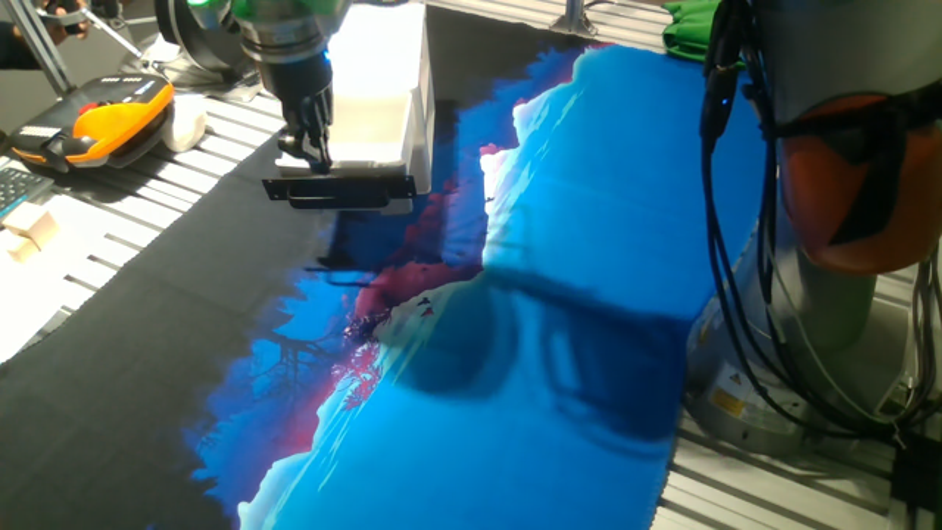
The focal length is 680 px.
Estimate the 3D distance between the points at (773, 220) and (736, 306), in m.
0.095
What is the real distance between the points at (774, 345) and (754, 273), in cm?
7.4
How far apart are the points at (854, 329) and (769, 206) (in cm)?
14.1
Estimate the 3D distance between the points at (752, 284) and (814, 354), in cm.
8.6
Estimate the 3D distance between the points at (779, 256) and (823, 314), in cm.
6.7
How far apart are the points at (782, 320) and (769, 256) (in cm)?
6.4
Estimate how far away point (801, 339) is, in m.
0.650
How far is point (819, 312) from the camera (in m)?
0.644
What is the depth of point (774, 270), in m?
0.667
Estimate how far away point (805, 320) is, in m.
0.647
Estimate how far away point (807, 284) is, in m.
0.652
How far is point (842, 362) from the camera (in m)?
0.654
